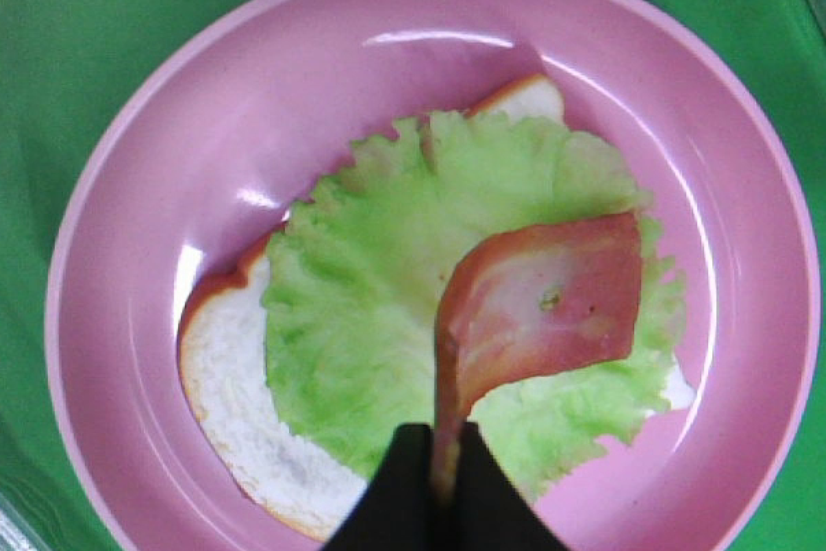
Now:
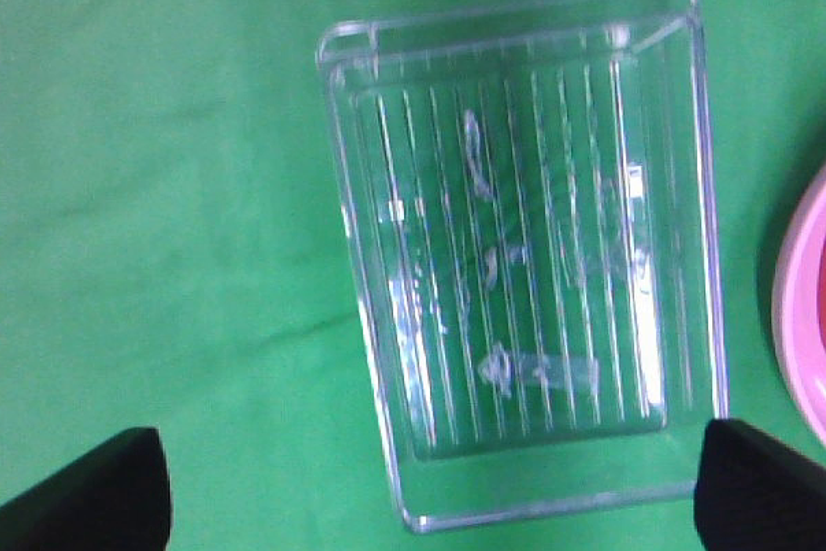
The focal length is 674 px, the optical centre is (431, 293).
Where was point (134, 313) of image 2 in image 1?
out of view
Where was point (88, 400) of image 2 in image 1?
out of view
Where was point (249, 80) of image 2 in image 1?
out of view
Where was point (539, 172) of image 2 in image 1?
out of view
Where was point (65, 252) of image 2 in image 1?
out of view
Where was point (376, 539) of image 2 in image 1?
out of view
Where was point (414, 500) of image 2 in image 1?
out of view
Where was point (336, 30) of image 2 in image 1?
out of view
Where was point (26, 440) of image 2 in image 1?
out of view
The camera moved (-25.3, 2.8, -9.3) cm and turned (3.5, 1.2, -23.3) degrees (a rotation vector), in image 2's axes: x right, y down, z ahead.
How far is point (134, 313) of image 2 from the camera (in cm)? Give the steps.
Same point in image 1: out of view, so can't triangulate
Depth ≈ 30.0 cm
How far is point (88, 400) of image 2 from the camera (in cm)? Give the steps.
Same point in image 1: out of view, so can't triangulate
Depth ≈ 30.7 cm
